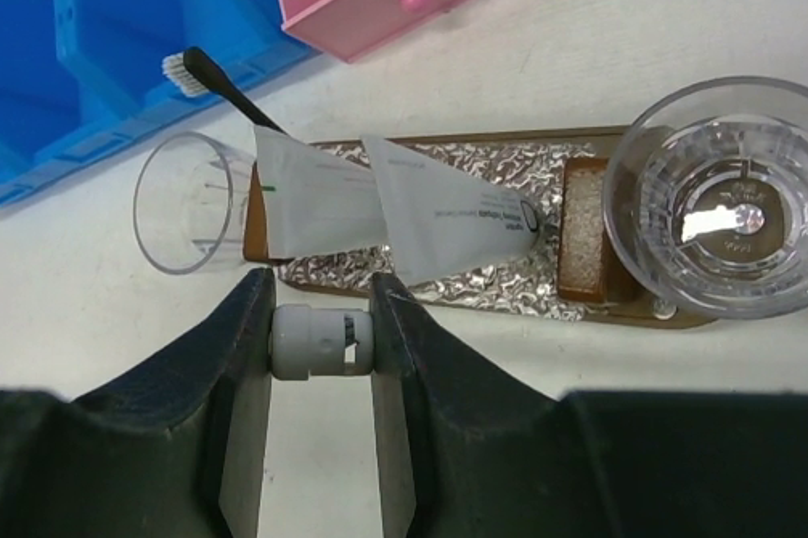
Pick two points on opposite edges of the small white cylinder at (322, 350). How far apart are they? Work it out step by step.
Real span ≈ 1.3 cm
Edge pixels: (322, 310), (322, 374)
Span in the image = 374 - 310 = 64 px
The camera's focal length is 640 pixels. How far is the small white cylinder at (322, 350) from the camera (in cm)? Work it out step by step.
Distance from the camera = focal length × real span / span in the image = 640 × 1.3 / 64 = 13.0 cm
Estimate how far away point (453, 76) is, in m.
0.405
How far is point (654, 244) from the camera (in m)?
0.259
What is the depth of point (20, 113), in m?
0.573
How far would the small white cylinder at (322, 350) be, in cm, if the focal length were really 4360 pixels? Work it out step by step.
Distance from the camera = focal length × real span / span in the image = 4360 × 1.3 / 64 = 88.6 cm
